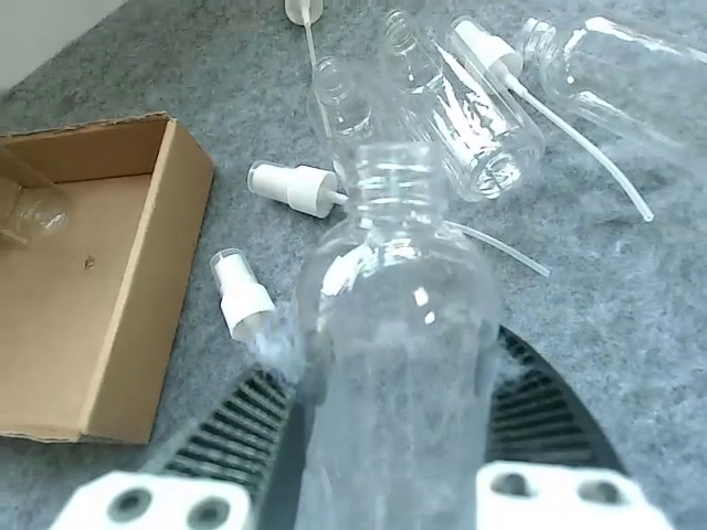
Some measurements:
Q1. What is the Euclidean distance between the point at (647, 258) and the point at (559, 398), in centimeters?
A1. It's about 12.9 centimeters.

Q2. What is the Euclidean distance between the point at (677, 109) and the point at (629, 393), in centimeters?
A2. It's about 12.8 centimeters.

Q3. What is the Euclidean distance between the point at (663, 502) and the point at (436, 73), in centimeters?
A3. It's about 21.5 centimeters.

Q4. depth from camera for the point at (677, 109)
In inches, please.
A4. 8.6 inches.

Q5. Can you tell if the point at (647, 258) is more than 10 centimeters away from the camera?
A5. Yes.

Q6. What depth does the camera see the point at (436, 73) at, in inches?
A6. About 10.5 inches from the camera.

